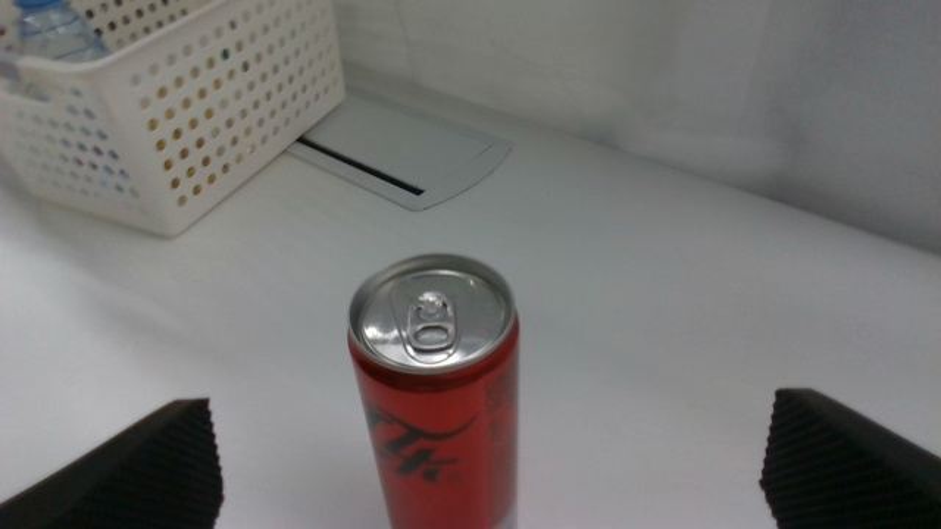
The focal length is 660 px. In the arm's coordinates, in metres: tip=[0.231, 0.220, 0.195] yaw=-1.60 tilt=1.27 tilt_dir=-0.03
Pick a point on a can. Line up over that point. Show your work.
Can: pixel (434, 390)
Going straight down, the gripper lands: below the picture
Error right in the picture ≈ -0.017 m
Error up in the picture ≈ 0.055 m
Picture right, in the arm's axes = (cos(yaw), sin(yaw)) = (cos(-1.60), sin(-1.60)) = (-0.029, -1.000)
Picture up, in the arm's axes = (-sin(yaw), cos(yaw)) = (1.000, -0.029)
Move = error right × picture right + error up × picture up = -0.017 × (-0.029, -1.000) + 0.055 × (1.000, -0.029) = (0.055, 0.015) m
New position = tip + move = (0.231, 0.220) + (0.055, 0.015) = (0.286, 0.235) m
Length of the move = √(0.055² + 0.015²) = 0.057 m
Lined up before the move (within 0.02 m)? 0.057 ≥ 0.02, so no
